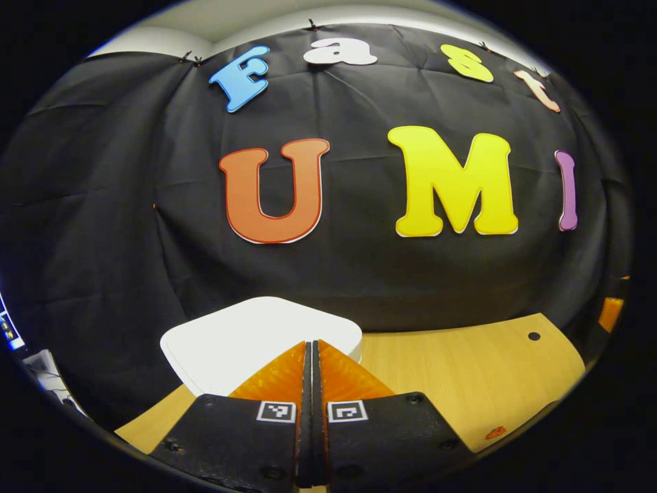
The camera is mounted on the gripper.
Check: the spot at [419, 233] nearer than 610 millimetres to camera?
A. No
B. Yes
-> B.
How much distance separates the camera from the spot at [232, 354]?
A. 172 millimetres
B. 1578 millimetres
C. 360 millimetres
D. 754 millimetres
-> A.
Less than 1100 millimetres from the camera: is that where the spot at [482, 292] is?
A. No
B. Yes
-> B.
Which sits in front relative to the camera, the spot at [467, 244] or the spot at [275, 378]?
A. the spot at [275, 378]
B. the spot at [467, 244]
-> A.
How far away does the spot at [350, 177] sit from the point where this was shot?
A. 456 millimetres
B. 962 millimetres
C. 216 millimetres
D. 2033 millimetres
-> A.
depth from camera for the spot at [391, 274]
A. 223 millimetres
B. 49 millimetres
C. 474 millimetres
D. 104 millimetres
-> C.
